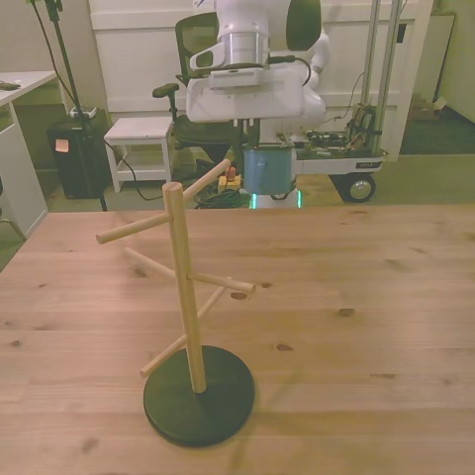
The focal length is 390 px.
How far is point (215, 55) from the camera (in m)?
0.619
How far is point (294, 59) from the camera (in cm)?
61.8
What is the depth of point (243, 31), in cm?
60.3
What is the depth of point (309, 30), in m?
0.656
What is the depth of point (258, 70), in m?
0.622
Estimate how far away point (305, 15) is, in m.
0.642
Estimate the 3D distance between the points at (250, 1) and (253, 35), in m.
0.048
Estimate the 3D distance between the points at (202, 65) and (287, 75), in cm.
13.9
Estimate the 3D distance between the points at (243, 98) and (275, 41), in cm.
13.8
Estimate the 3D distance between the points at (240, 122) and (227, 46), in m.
0.117
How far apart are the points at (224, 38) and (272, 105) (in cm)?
12.8
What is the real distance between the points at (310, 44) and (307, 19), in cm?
4.4
